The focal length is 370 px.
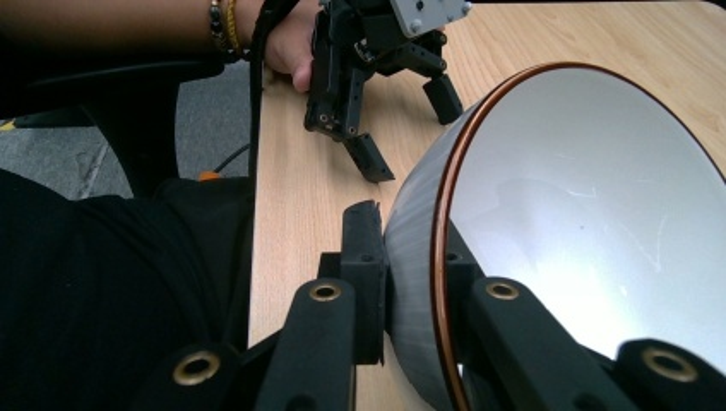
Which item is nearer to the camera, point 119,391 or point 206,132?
point 119,391

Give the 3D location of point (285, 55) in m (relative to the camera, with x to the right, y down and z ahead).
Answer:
(-0.061, -0.117, 0.291)

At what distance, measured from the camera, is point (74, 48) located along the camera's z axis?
0.33 metres

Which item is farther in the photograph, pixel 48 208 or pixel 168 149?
pixel 168 149

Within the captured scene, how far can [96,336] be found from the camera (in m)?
0.20

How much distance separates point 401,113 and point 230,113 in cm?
104.1

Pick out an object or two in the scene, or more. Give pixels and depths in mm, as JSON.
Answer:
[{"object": "bowl", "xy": [584, 225], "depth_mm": 125}]

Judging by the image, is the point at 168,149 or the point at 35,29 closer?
the point at 35,29

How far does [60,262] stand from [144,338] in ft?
0.21

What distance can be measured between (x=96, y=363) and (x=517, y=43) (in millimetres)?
468

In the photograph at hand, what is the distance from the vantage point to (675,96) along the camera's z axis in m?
0.37

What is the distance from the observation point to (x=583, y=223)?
0.12 meters

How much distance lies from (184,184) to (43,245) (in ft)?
0.53

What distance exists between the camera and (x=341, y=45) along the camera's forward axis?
0.808ft

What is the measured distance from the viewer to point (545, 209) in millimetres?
125

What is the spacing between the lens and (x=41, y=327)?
17.2cm

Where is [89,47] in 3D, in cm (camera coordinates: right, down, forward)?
(-24.3, -14.1, 32.9)

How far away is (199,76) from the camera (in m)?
0.37
